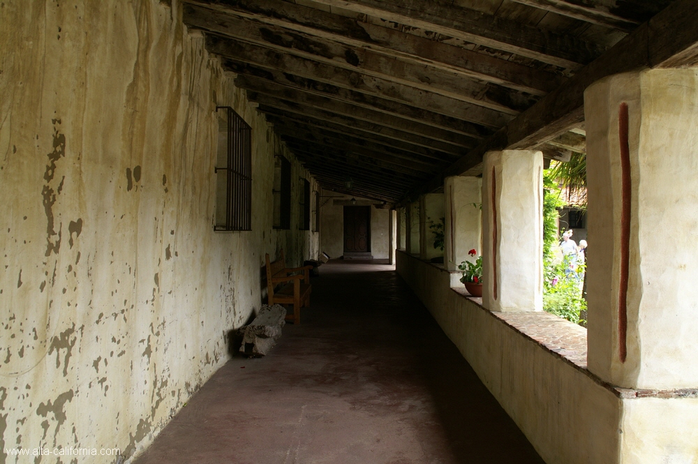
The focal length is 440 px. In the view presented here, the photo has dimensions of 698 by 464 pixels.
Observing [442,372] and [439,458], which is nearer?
[439,458]

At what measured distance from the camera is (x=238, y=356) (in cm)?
467

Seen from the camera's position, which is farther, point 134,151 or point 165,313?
point 165,313

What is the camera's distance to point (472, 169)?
198 inches

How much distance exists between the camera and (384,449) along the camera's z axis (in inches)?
106

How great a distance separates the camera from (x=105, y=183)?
2291 mm

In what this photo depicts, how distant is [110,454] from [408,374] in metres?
2.51

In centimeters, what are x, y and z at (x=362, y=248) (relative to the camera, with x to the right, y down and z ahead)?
(59, 72, 1920)

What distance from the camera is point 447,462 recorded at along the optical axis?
2.54 meters

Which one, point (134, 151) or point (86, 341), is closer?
point (86, 341)

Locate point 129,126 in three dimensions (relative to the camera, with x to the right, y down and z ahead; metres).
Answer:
(-1.24, -0.60, 2.51)

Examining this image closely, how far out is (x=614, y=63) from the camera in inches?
81.9

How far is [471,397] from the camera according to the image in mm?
3527

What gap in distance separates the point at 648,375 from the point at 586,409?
34cm

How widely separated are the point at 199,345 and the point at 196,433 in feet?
3.03

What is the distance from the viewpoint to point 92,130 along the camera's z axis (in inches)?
85.1

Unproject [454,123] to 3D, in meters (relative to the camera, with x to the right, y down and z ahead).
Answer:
(1.02, -1.06, 4.31)

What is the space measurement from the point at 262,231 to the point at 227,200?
1890mm

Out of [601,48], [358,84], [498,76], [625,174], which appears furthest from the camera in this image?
[358,84]

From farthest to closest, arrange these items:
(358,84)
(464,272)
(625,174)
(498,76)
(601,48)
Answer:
(464,272) > (358,84) > (498,76) > (601,48) > (625,174)

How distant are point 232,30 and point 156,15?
0.66m

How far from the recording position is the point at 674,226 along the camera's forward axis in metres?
1.87

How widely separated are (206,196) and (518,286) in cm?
275
